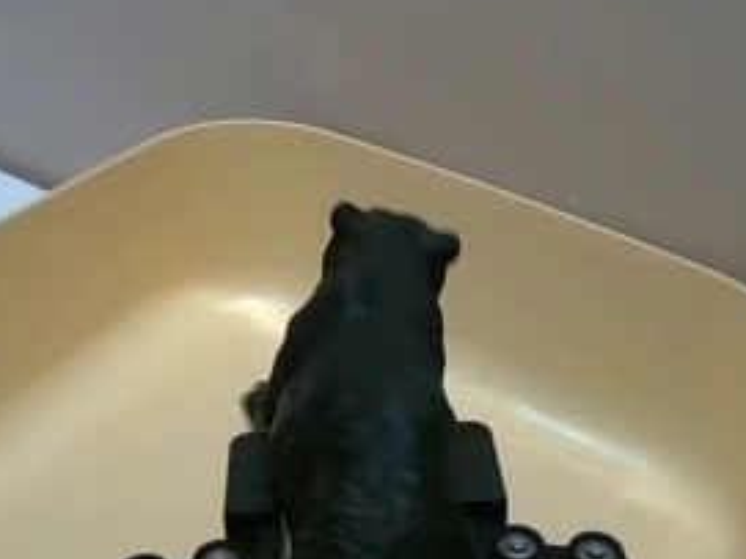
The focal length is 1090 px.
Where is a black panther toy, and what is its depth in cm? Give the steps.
Location: (373, 356)
Edges: (270, 448), (448, 440)
Size in pixels = sqrt((448 - 270)**2 + (448 - 440)**2) = 178 px
Real size ~ 2.6 cm
Distance from the camera = focal length * real size / size in pixels = 1090 * 2.6 / 178 = 15.9 cm
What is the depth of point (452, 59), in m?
0.379
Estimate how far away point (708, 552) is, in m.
0.355
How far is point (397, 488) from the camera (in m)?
0.146
